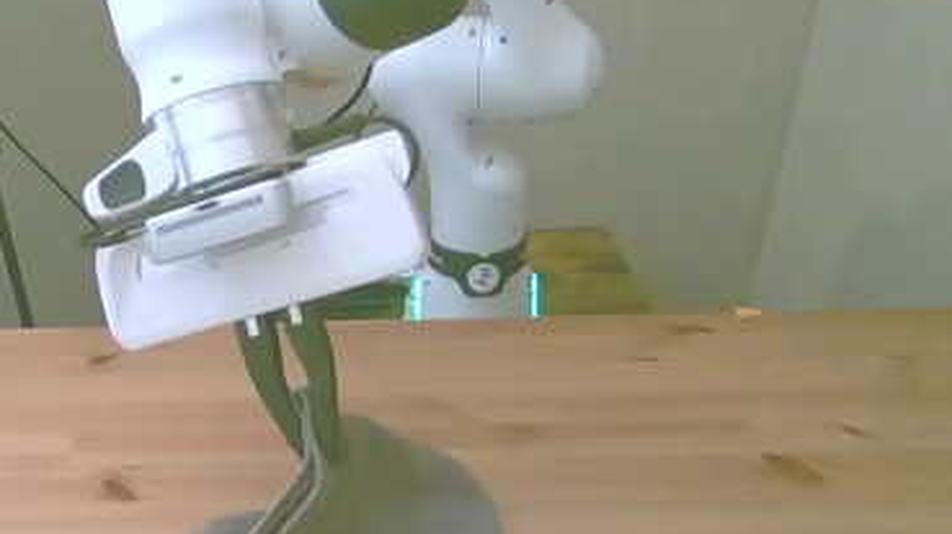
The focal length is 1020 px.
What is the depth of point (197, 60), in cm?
56.9
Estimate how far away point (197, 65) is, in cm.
56.9
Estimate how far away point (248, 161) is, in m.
0.574
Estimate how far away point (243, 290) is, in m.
0.606
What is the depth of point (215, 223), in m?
0.606
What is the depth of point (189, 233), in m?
0.611
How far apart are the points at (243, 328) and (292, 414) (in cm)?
5.9
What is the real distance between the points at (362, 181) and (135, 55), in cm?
14.8
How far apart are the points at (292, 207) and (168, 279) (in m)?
0.087
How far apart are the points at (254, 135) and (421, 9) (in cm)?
11.5
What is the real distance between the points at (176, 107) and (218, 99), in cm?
2.4
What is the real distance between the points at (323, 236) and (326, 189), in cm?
2.7
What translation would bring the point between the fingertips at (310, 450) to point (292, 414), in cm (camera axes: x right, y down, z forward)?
-1.1, -2.3, -1.3
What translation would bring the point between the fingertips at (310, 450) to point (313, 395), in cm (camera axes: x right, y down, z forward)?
0.2, -3.3, -1.8
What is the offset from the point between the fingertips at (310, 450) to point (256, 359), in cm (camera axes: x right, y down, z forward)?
-3.3, -5.5, -1.4
